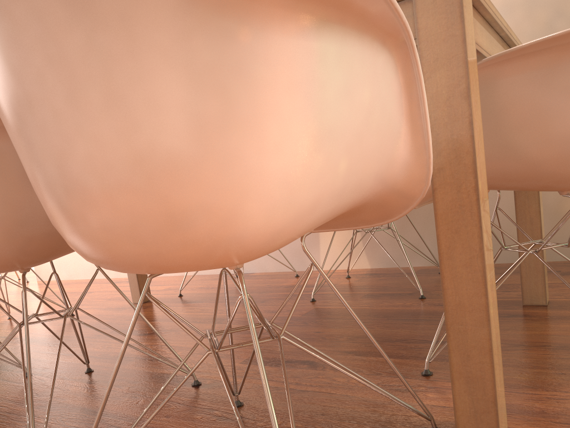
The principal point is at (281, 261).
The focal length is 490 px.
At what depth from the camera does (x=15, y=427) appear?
4.19 feet

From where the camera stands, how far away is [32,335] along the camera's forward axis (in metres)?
2.34

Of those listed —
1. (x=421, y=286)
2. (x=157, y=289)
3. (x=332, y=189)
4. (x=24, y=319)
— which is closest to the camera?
(x=332, y=189)

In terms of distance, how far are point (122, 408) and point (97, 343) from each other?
796 mm

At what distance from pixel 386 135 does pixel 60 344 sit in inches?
35.6

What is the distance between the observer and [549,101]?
0.97 meters

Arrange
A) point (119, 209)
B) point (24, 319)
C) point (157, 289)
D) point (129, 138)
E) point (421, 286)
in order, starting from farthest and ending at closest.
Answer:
point (157, 289)
point (421, 286)
point (24, 319)
point (119, 209)
point (129, 138)

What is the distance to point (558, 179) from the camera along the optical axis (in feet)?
3.47

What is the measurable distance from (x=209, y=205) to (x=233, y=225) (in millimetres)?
40

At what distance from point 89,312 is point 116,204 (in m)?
2.32

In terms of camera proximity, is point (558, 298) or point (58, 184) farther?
point (558, 298)

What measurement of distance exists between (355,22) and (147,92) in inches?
10.7

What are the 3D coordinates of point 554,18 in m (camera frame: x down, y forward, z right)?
(-1.05, 2.12, 1.18)

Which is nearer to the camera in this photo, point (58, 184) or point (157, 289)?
point (58, 184)

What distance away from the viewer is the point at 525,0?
2158 mm

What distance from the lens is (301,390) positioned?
4.08ft

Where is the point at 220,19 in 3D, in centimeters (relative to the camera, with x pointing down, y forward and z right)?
(-24, 49, -6)

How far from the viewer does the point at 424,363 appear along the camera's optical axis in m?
1.31

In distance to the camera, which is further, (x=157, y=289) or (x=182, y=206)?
(x=157, y=289)

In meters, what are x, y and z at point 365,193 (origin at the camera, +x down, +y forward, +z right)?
(-0.11, 0.79, 0.13)

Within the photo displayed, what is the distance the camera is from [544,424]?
93cm

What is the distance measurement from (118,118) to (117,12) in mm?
104

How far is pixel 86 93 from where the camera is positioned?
0.53 meters
